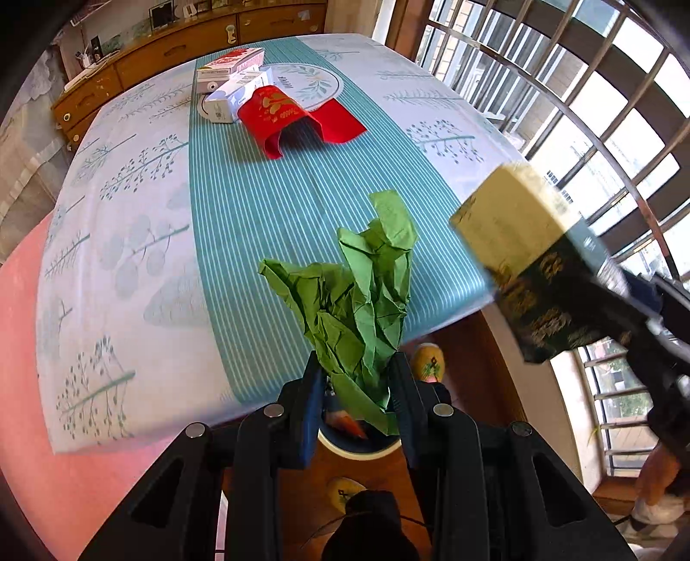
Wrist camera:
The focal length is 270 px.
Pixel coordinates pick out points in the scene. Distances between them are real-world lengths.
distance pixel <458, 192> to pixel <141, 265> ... 28.3 centimeters
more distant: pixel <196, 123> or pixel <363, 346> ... Pixel <196, 123>
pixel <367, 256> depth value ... 10.4 centimeters
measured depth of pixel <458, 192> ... 22.3 centimeters
